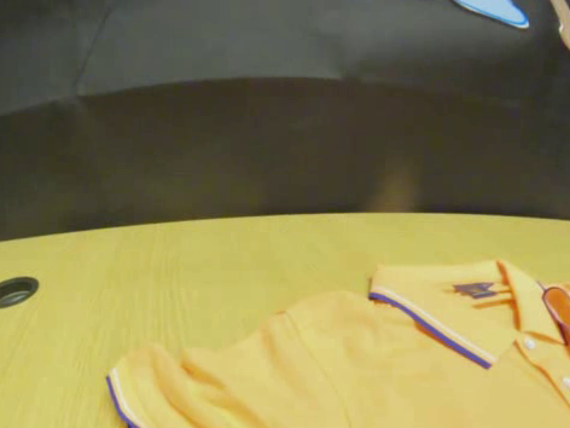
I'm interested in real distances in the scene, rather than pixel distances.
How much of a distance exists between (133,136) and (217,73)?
136mm

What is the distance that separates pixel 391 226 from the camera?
19.05 inches

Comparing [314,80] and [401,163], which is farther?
[401,163]

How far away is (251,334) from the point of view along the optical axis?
0.823 feet

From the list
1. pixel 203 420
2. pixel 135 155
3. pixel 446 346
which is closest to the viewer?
pixel 203 420

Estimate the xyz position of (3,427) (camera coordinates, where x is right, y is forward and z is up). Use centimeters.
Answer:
(-15.3, 13.9, -13.0)

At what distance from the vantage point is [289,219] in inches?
19.29

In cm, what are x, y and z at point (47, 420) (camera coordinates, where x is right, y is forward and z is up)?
(-12.7, 15.3, -12.6)

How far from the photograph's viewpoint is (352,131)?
492 mm

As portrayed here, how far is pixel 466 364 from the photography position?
8.66 inches

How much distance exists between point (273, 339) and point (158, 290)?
0.118 meters

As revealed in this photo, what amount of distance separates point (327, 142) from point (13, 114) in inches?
15.68

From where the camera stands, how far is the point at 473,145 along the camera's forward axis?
52.9cm

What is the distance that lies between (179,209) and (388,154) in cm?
29.2

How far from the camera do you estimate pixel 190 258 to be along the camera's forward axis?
1.216 ft

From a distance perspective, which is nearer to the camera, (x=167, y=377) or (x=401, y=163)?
(x=167, y=377)

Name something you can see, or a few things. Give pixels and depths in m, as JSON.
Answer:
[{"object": "black cloth wall", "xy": [186, 107], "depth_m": 0.443}]

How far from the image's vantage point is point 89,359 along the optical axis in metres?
0.210
